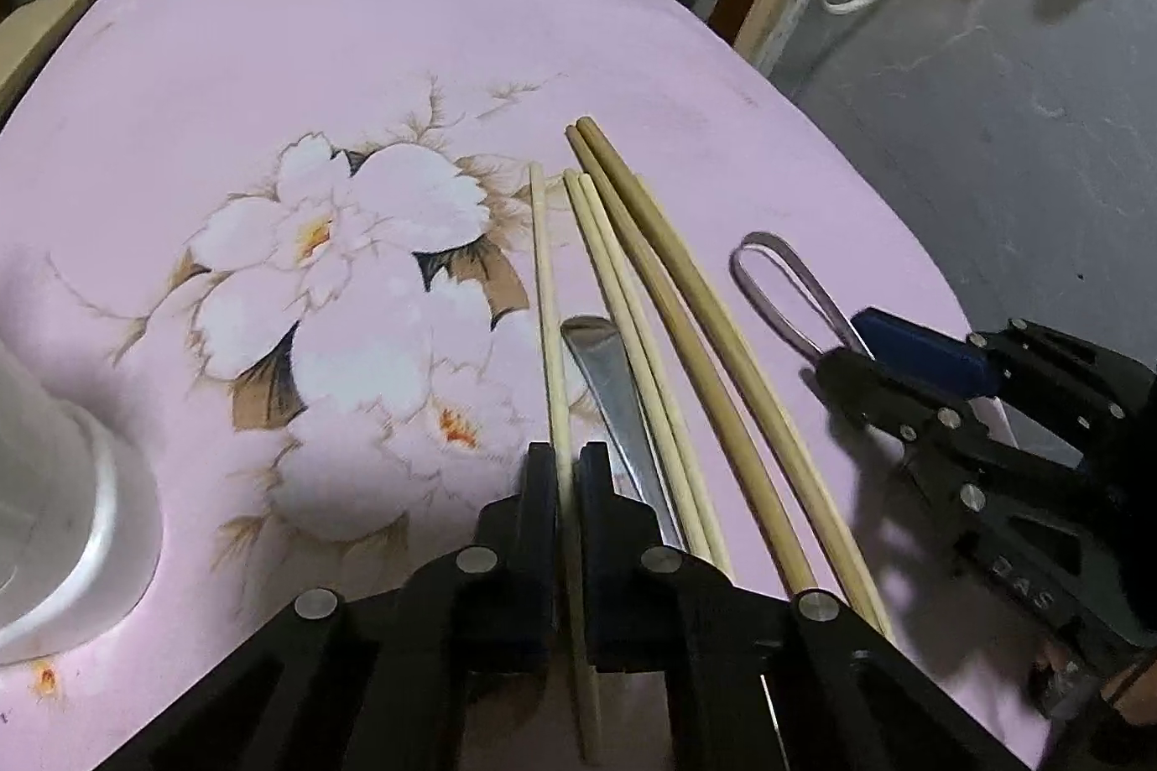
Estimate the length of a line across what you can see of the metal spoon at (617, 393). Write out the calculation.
Actual size ≈ 6.0 cm
Edge pixels: (581, 315), (666, 499)
Apparent size = √((666 - 581)² + (499 - 315)²) = 203 px
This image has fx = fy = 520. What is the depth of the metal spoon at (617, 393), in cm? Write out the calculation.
Depth = focal length · actual size / apparent size = 520 · 6.0 / 203 = 15.4 cm
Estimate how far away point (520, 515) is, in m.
0.093
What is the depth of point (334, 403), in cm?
11.9
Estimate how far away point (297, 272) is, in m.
0.137
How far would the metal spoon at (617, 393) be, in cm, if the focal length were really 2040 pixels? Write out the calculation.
Depth = focal length · actual size / apparent size = 2040 · 6.0 / 203 = 60.3 cm
